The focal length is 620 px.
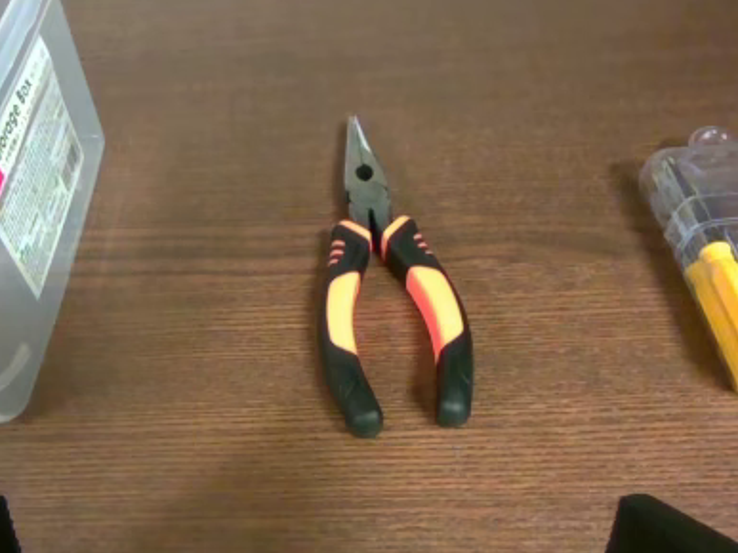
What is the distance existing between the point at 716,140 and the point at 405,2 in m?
0.194

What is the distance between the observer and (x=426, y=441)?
214mm

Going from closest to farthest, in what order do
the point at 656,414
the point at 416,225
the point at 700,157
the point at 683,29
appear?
the point at 656,414 → the point at 416,225 → the point at 700,157 → the point at 683,29

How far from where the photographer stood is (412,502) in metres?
0.200

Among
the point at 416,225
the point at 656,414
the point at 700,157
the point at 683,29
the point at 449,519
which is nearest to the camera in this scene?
the point at 449,519

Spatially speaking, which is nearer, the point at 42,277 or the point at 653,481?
the point at 653,481

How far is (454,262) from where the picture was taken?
26.2cm

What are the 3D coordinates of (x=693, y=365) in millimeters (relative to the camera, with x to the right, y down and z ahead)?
(116, 32, 233)

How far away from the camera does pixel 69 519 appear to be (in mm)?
194

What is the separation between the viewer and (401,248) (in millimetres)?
246

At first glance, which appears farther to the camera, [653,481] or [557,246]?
[557,246]

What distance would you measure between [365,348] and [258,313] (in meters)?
0.046

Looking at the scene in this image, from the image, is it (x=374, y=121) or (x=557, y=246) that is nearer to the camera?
(x=557, y=246)

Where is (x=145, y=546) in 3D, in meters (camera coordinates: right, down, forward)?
(-0.072, 0.087, 0.189)

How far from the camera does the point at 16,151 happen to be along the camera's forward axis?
0.204m

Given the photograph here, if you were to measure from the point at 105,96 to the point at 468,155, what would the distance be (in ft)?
0.659

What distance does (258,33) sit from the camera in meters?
0.373

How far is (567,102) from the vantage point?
32.8cm

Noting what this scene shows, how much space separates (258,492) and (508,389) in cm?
9.5

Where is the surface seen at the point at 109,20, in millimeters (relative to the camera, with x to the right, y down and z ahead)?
(-166, -164, 386)

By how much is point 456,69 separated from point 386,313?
16.7 cm

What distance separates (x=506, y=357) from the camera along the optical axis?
234 mm

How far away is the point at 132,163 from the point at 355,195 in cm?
12.0
